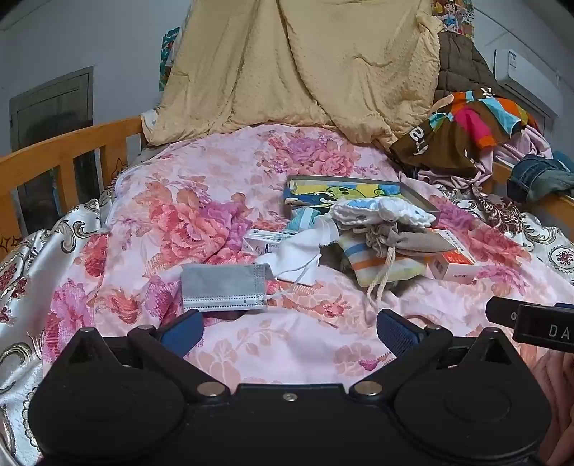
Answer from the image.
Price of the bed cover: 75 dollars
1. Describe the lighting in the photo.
Bright and fairly even
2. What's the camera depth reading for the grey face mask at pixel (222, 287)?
Around 26 centimetres.
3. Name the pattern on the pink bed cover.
Large flowers
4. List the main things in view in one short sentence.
A bed with a wooden frame, a tan cloth over the headboard, small fabric items, boxes, a wall air conditioner and a black gripper.
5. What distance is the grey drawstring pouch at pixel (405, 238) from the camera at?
Around 33 centimetres.
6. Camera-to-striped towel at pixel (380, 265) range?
Around 34 centimetres.
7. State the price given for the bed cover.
75 dollars
